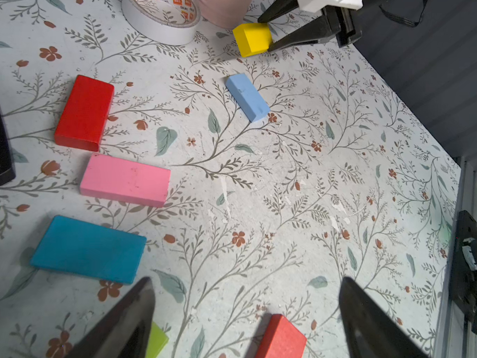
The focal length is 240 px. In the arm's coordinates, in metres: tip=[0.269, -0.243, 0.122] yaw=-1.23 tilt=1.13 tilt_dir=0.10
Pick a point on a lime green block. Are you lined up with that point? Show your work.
Lime green block: at (158, 339)
Where the gripper would land if lowered vertically: (182, 307)
Gap right in the image ≈ -0.016 m
Gap up in the image ≈ -0.018 m
Image right, in the arm's axes = (cos(yaw), sin(yaw)) = (cos(-1.23), sin(-1.23)) = (0.334, -0.942)
Image up, in the arm's axes = (-sin(yaw), cos(yaw)) = (0.942, 0.334)
Move = gap right * image right + gap up * image up = -0.016 * (0.334, -0.942) + (-0.018) * (0.942, 0.334) = (-0.022, 0.009) m
Goal = tip + move = (0.269, -0.243) + (-0.022, 0.009) = (0.247, -0.234) m
Distance to move = sqrt((-0.022)^2 + 0.009^2) = 0.024 m
Lined up (within 0.02 m)? 0.024 >= 0.02, so no
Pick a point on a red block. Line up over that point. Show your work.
Red block: at (79, 130)
Where the gripper would land if lowered vertically: (182, 307)
Gap right in the image ≈ -0.102 m
Gap up in the image ≈ 0.107 m
Image right, in the arm's axes = (cos(yaw), sin(yaw)) = (cos(-1.23), sin(-1.23)) = (0.334, -0.942)
Image up, in the arm's axes = (-sin(yaw), cos(yaw)) = (0.942, 0.334)
Move = gap right * image right + gap up * image up = -0.102 * (0.334, -0.942) + 0.107 * (0.942, 0.334) = (0.067, 0.132) m
Goal = tip + move = (0.269, -0.243) + (0.067, 0.132) = (0.336, -0.111) m
Distance to move = sqrt(0.067^2 + 0.132^2) = 0.148 m
Lined up to begin with (within 0.02 m)? 0.148 >= 0.02, so no
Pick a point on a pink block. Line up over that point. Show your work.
Pink block: at (121, 180)
Where the gripper would land if lowered vertically: (182, 307)
Gap right in the image ≈ -0.063 m
Gap up in the image ≈ 0.076 m
Image right, in the arm's axes = (cos(yaw), sin(yaw)) = (cos(-1.23), sin(-1.23)) = (0.334, -0.942)
Image up, in the arm's axes = (-sin(yaw), cos(yaw)) = (0.942, 0.334)
Move = gap right * image right + gap up * image up = -0.063 * (0.334, -0.942) + 0.076 * (0.942, 0.334) = (0.051, 0.085) m
Goal = tip + move = (0.269, -0.243) + (0.051, 0.085) = (0.320, -0.158) m
Distance to move = sqrt(0.051^2 + 0.085^2) = 0.099 m
Lined up to begin with (within 0.02 m)? 0.099 >= 0.02, so no
